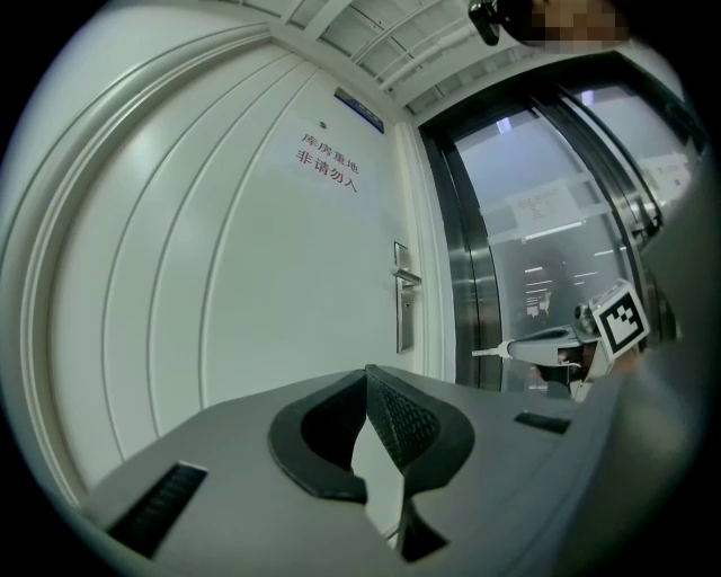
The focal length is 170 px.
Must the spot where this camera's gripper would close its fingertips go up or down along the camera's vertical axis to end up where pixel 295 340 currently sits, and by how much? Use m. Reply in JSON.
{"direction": "down", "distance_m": 0.043}

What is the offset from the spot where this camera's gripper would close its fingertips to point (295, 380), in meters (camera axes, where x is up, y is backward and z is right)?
(-0.112, -0.153, -0.126)

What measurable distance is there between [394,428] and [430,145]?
1.451m

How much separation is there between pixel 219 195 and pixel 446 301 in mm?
766

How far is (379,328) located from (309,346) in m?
0.188

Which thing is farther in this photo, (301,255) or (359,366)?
(359,366)

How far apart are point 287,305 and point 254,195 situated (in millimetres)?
215

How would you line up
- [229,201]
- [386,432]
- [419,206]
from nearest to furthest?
1. [386,432]
2. [229,201]
3. [419,206]

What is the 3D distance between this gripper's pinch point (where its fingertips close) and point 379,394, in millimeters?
24

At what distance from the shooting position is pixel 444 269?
2.280 ft

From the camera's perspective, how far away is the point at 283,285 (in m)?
0.281

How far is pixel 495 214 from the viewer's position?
28.39 inches

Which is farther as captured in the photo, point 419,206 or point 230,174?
point 419,206

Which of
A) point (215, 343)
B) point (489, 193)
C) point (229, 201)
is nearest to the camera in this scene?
point (215, 343)

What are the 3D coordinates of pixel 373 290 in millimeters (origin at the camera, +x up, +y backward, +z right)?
(-11, -428, 26)

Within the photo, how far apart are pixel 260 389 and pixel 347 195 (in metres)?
0.469

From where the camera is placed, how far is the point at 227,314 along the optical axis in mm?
212

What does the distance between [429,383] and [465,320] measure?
72.8 centimetres

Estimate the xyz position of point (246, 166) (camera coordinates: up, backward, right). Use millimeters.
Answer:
(234, -251, -228)

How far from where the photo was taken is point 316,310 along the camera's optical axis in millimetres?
316

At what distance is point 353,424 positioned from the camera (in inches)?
3.32

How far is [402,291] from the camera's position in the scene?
0.494 meters

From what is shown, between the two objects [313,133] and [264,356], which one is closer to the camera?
[264,356]

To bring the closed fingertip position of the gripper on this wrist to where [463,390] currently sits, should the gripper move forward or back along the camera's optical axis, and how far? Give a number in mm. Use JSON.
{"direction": "back", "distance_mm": 38}

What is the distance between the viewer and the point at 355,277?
15.56 inches

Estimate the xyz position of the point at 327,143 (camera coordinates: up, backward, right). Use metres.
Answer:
(0.412, -0.401, -0.104)

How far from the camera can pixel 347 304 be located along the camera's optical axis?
1.206 ft
